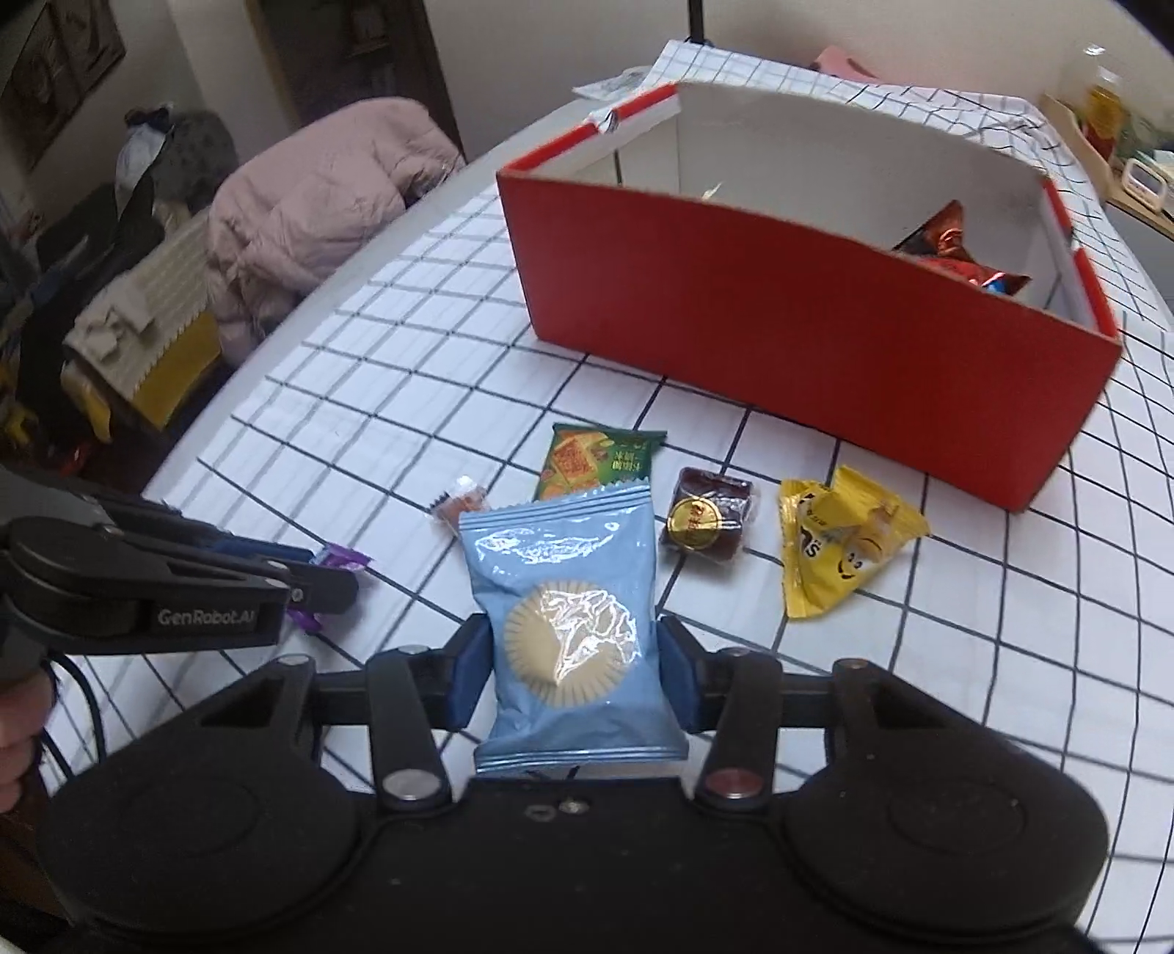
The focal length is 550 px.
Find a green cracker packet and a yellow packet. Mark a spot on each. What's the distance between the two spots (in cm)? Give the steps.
Green cracker packet: pixel (599, 458), depth ~ 23.6 cm
Yellow packet: pixel (843, 547), depth ~ 18.4 cm
Gap across the image ~ 9.5 cm
Depth gap = 23.6 - 18.4 = 5.2 cm
Distance = sqrt(gap across the image**2 + depth gap**2) = sqrt(9.5**2 + 5.2**2) = 10.8 cm
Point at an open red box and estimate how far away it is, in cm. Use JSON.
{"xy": [807, 330], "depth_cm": 19.9}
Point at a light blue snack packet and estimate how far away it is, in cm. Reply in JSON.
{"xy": [573, 630], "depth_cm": 13.3}
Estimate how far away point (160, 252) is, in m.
1.196
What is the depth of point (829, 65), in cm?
63.0
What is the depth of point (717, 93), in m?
0.300
